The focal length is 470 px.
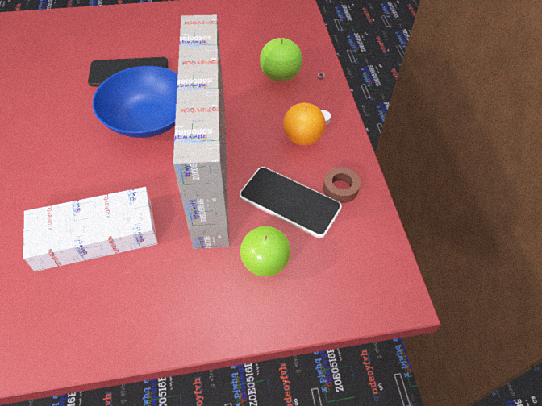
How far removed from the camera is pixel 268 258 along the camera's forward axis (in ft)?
1.989

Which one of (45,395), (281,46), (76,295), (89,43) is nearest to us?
(45,395)

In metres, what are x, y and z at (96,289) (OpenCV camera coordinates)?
(-0.234, 0.116, 0.636)

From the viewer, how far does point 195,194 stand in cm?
56.9

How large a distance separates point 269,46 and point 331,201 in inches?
12.50

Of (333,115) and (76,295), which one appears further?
(333,115)

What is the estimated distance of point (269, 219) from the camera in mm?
706

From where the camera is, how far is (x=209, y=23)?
2.192 ft

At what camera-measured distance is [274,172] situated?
0.748 metres

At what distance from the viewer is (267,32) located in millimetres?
972

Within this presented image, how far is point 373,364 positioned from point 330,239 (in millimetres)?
979

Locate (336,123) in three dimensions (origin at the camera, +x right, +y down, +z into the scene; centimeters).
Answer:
(11.6, -13.9, 82.5)

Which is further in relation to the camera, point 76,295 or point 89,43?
point 89,43

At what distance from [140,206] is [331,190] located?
280 millimetres

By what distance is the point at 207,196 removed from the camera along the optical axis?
575 mm

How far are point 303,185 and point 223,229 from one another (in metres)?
0.163

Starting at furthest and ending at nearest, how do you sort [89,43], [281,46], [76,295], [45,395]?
1. [89,43]
2. [281,46]
3. [76,295]
4. [45,395]

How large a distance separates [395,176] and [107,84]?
0.922 meters

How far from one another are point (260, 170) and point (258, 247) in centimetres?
17.9

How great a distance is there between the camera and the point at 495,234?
948mm

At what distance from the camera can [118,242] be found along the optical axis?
0.647 m

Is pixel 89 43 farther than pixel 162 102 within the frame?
Yes

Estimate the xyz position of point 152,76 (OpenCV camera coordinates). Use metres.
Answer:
(-0.210, -0.223, 0.838)
